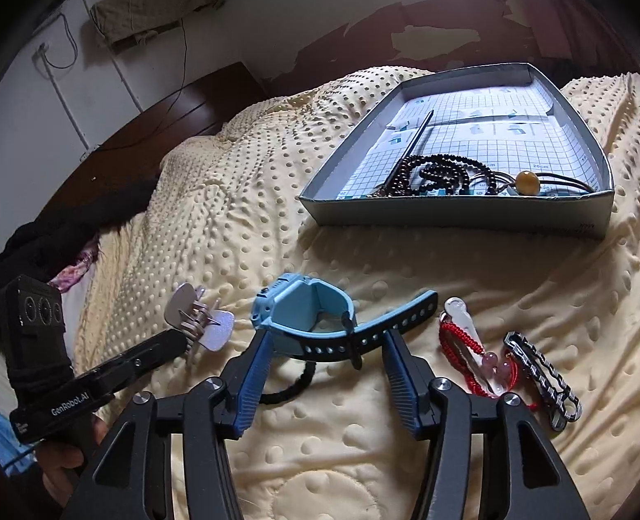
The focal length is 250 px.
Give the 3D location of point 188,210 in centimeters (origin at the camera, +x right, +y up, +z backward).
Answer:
(-21.0, 8.1, -36.0)

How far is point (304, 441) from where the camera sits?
0.10m

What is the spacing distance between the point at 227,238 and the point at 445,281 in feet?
0.69

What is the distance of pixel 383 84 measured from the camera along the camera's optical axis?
0.37m

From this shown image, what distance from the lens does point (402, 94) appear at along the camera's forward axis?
361 mm

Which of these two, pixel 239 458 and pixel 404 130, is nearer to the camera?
pixel 239 458

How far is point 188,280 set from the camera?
226 mm

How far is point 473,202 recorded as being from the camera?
11.9 centimetres

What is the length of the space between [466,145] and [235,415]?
0.865 feet

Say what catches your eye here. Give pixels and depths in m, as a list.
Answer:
- blue watch (306, 314): 0.152 m
- tray (458, 215): 0.134 m

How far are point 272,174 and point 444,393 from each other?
30.8 cm

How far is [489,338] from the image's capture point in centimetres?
9.7

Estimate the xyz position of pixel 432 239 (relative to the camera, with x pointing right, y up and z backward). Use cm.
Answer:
(7.3, 1.4, -15.4)

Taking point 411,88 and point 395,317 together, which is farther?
point 411,88

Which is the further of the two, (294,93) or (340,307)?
(294,93)

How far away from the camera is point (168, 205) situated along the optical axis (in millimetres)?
552

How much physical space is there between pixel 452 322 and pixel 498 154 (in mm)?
162

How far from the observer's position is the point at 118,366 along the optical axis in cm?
10.2
